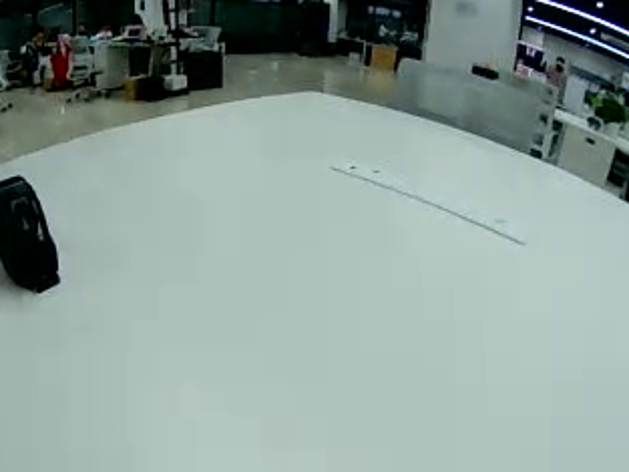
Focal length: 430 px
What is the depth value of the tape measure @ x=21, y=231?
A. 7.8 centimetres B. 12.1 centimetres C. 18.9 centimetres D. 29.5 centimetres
D

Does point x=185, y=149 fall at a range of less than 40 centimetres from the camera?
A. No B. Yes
A

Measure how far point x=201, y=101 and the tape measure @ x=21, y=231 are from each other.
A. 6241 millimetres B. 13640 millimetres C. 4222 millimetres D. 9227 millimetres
C

